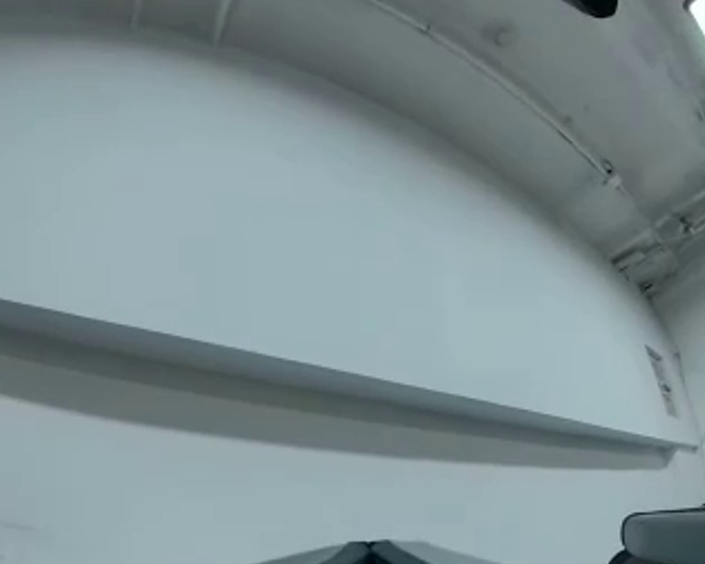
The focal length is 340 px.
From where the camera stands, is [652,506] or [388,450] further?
[652,506]

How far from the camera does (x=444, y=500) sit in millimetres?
847

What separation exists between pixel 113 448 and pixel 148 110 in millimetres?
1077

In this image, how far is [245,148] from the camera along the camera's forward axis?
1142 mm

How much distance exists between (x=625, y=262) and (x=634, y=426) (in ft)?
6.34

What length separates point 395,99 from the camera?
6.390 ft

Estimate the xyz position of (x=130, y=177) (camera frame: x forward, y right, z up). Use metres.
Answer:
(0.864, -0.598, 0.312)

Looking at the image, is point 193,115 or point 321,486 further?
point 193,115

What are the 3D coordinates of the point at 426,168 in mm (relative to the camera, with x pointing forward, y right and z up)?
(1696, 358, 569)

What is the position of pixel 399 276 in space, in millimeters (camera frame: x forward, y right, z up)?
(1098, 150, 20)

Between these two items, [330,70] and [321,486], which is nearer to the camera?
[321,486]

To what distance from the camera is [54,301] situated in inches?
22.95

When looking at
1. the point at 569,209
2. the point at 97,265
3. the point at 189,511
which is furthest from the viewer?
the point at 569,209

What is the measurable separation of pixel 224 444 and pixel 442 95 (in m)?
2.07

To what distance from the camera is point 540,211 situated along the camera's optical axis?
2.30 m

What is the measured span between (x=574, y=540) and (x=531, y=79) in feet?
8.46

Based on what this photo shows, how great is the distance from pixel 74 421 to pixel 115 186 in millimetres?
601

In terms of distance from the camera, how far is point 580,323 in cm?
164.0

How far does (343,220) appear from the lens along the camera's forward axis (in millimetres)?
1135

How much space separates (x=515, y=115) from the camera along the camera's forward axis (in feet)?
6.46

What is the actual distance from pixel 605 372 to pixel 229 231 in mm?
1870

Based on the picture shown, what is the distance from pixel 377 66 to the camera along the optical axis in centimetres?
180.7

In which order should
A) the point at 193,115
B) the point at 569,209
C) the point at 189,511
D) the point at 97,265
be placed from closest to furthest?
the point at 189,511, the point at 97,265, the point at 193,115, the point at 569,209
